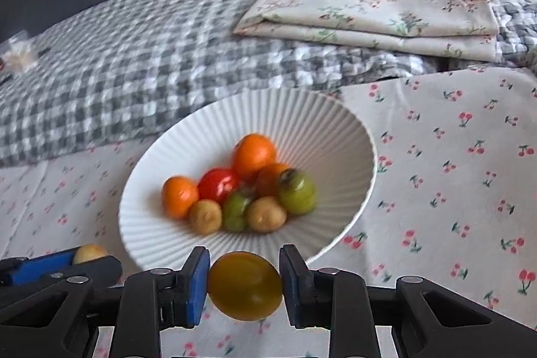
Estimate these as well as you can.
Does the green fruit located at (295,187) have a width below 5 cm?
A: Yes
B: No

A

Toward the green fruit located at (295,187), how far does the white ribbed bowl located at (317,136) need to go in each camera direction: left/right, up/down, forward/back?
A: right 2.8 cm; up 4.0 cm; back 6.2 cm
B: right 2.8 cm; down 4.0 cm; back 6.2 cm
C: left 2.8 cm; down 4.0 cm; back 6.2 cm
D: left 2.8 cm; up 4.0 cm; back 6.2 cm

C

